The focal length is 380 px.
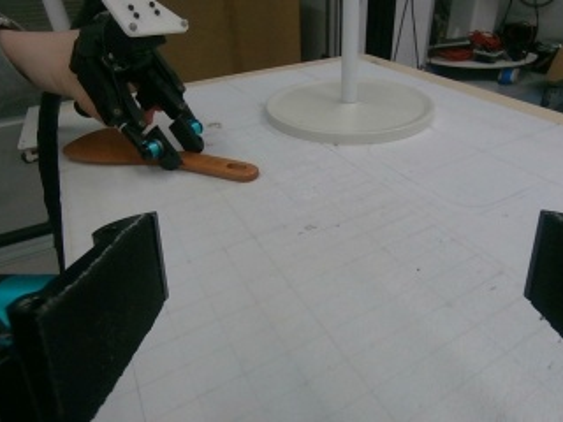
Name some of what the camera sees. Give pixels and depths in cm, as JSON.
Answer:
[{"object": "spatula", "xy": [213, 164], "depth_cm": 36.1}]

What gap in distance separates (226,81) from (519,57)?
2.982 m

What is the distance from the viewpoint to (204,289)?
0.791 feet

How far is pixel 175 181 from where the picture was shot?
1.176 feet

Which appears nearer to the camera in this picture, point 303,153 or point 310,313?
point 310,313

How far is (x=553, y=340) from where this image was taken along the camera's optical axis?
190mm

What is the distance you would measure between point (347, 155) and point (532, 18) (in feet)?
11.951

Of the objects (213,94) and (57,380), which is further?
(213,94)

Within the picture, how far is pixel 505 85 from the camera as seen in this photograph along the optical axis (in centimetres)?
268.8

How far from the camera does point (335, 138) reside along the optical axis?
1.320ft

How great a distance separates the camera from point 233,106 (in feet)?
1.718

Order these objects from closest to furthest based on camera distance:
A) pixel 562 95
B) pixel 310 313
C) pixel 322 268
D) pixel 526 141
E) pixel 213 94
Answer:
pixel 310 313 < pixel 322 268 < pixel 526 141 < pixel 213 94 < pixel 562 95

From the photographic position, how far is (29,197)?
1.710 m

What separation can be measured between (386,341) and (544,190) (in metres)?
0.214

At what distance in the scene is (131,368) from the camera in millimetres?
198

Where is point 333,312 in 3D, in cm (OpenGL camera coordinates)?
(3.0, -5.8, -21.8)

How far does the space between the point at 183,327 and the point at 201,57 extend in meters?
1.973

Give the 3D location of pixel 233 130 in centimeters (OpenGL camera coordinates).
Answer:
(-5.6, 9.4, -45.3)
